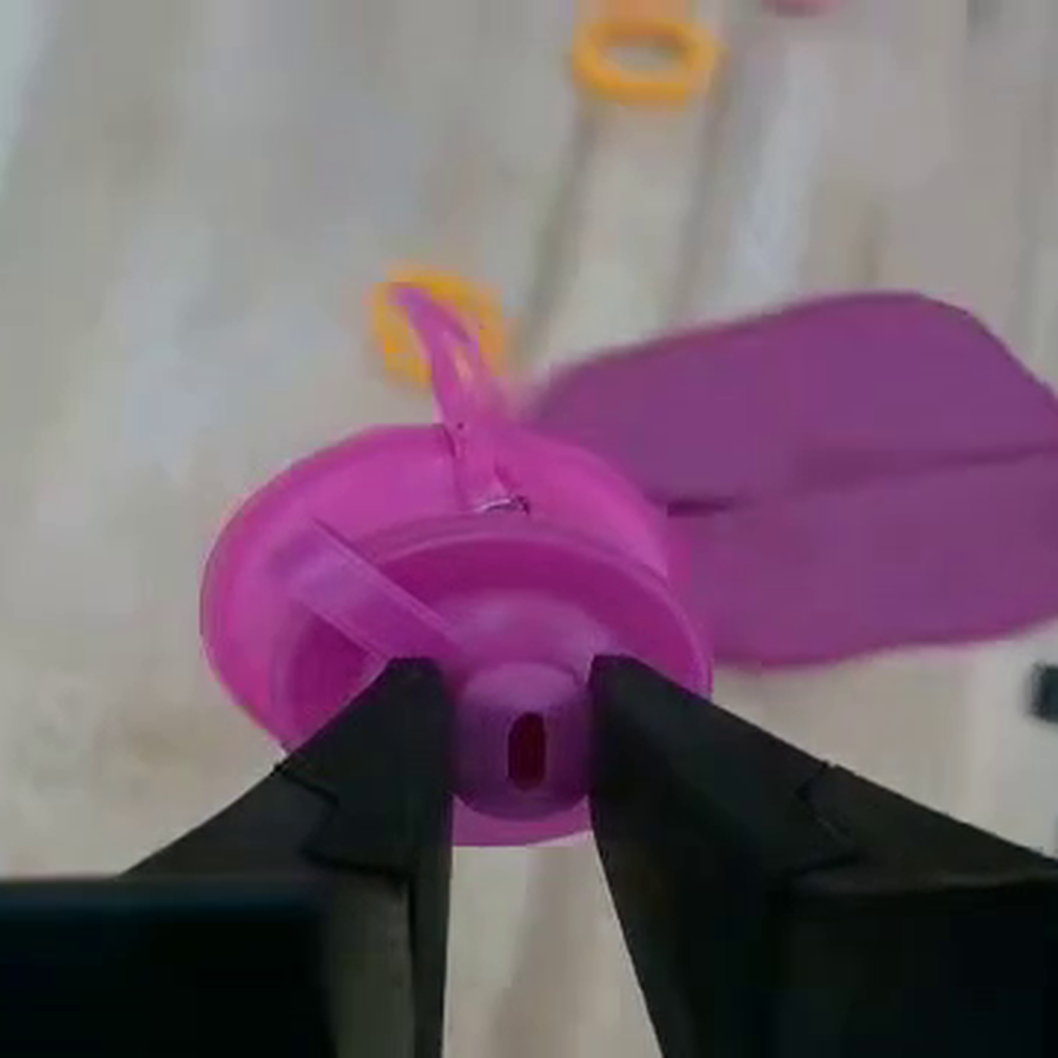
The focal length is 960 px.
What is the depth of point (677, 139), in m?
0.328
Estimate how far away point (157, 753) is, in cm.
26.4
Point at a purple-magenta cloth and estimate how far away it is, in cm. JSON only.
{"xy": [859, 454], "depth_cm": 31.0}
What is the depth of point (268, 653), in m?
0.118
